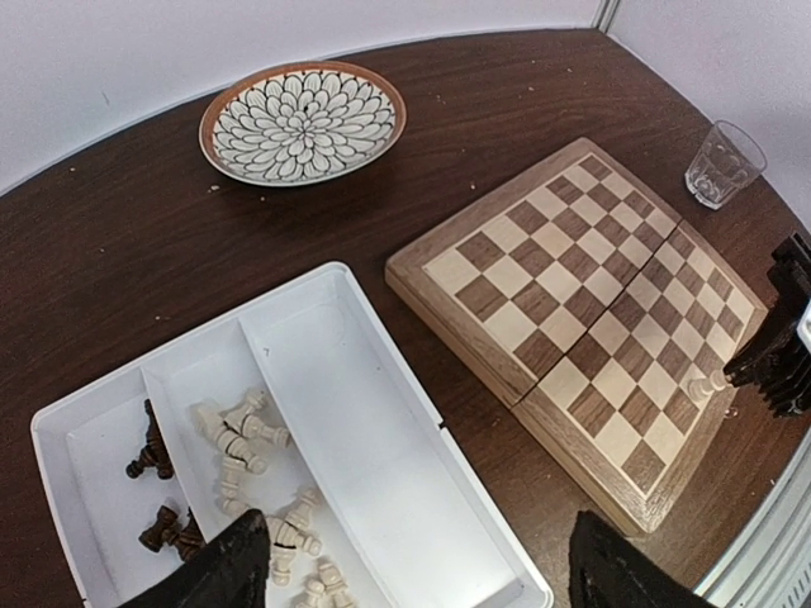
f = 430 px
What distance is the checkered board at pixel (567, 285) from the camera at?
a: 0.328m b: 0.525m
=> a: 0.328m
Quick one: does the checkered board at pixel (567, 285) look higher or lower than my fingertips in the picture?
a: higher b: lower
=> a: higher
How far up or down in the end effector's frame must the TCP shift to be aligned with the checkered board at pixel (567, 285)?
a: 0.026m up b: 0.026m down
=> b: 0.026m down
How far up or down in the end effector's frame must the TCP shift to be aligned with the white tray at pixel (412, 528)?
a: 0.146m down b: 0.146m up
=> a: 0.146m down
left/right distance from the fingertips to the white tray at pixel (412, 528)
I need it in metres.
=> 0.005m left
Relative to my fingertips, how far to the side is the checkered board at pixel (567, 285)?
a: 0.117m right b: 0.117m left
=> a: 0.117m right
